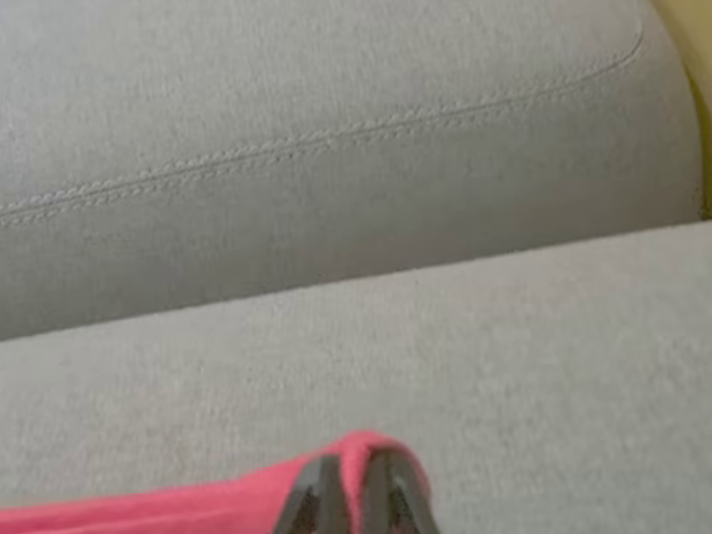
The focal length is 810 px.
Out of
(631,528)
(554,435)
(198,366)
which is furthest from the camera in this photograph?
(198,366)

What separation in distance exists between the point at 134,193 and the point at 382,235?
5.11 inches

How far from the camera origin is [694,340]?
9.38 inches

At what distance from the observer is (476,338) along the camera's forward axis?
254mm

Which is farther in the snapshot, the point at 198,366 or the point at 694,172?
the point at 694,172

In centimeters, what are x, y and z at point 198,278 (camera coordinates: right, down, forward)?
(-8.4, 0.7, 43.3)

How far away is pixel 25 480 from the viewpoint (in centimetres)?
22.7

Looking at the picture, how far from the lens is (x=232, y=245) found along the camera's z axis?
1.407 feet

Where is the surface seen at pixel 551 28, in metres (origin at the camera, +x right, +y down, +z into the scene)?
(0.103, -0.124, 0.454)

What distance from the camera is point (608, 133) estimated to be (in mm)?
441

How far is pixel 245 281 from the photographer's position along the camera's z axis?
435 millimetres

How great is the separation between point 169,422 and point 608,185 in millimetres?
296

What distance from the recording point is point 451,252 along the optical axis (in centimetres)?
44.1

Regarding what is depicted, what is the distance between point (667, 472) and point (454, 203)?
0.252 m

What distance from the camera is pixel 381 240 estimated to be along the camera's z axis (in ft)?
1.426

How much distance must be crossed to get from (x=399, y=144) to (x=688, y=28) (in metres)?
0.195

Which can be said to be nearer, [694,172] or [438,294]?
[438,294]

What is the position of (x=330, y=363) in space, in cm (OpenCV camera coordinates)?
(-0.8, 3.0, 25.4)

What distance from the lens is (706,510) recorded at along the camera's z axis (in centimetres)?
18.7

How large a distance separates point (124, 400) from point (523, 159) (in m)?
0.260

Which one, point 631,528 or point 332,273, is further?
point 332,273

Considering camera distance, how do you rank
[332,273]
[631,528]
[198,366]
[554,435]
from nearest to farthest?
[631,528] < [554,435] < [198,366] < [332,273]

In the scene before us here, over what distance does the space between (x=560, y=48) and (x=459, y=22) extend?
0.182ft
